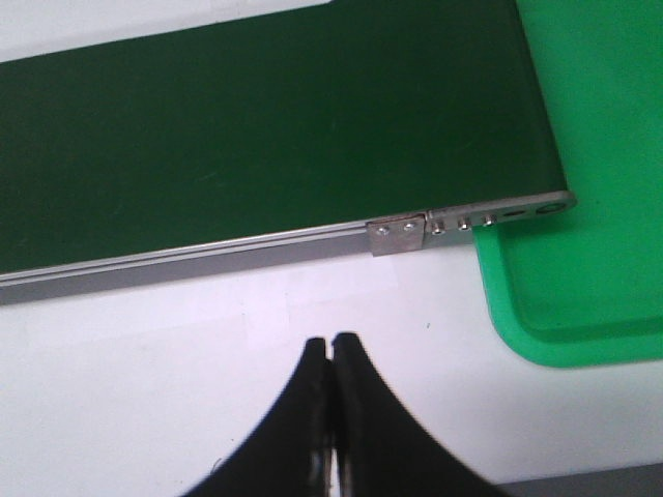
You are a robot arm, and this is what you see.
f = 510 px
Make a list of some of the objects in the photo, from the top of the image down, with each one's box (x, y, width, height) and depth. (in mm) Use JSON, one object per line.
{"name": "green plastic tray", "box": [475, 0, 188, 367], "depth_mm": 327}
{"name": "dark green metal panel", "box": [0, 0, 566, 273], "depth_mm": 308}

